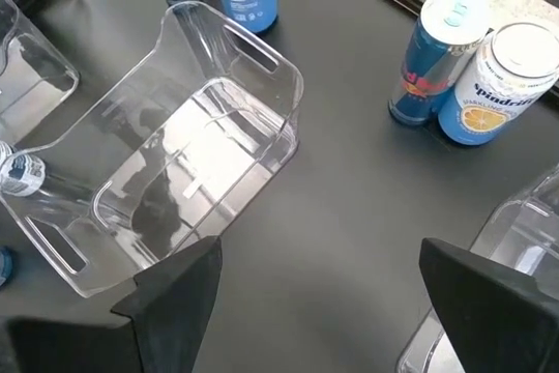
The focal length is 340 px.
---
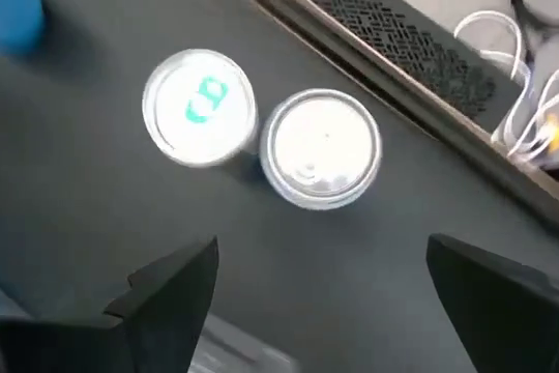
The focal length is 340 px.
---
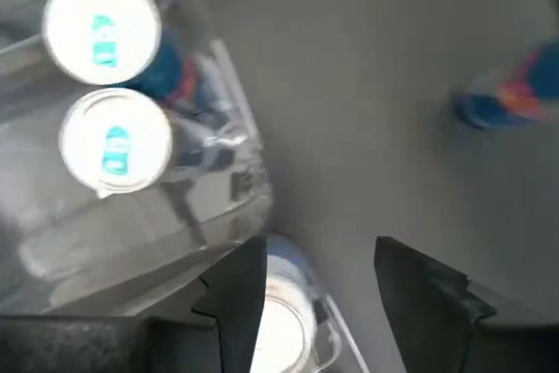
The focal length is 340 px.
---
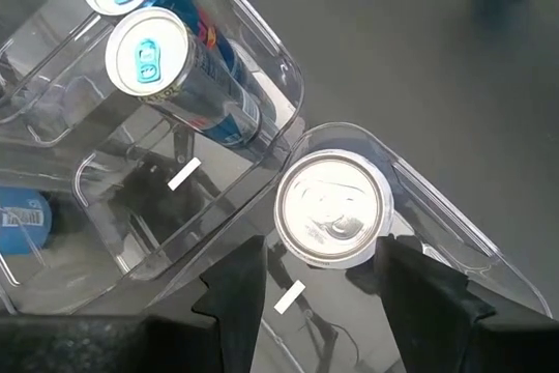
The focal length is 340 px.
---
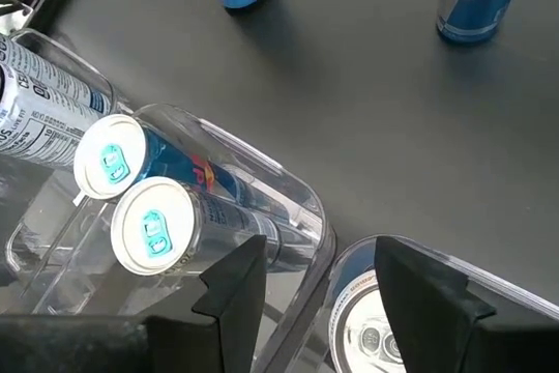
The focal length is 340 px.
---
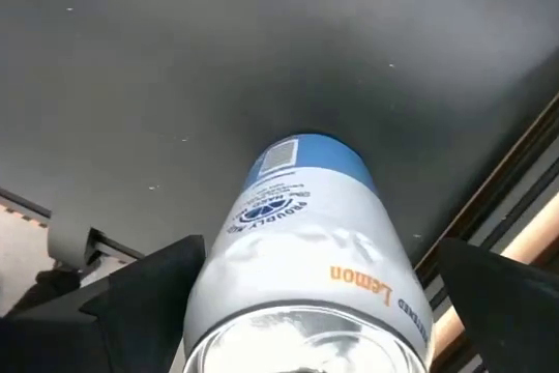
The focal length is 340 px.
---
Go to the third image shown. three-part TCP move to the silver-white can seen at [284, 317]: Left: 1 cm; down: 8 cm; forward: 6 cm
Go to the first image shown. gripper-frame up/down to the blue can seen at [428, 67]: Up: 5 cm
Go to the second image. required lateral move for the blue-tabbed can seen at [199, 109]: Left
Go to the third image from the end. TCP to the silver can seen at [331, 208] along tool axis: 6 cm
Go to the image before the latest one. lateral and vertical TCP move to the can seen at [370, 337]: Right: 2 cm; down: 5 cm
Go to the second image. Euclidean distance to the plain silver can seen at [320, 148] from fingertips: 7 cm
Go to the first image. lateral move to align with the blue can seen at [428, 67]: Right: 11 cm
